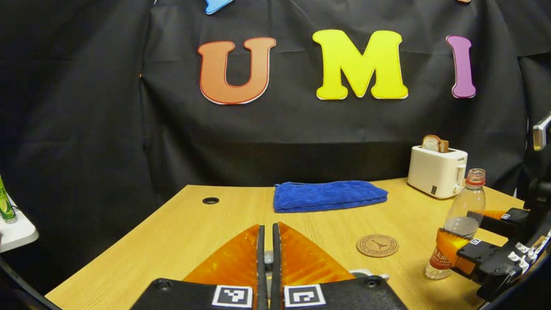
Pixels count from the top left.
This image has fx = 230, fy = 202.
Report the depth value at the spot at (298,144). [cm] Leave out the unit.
74.8
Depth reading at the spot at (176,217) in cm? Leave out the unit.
52.6
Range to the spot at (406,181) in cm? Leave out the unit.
73.1
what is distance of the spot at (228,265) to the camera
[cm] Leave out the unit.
10.2
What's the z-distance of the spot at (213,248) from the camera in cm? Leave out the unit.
40.9
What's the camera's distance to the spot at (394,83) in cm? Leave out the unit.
67.4
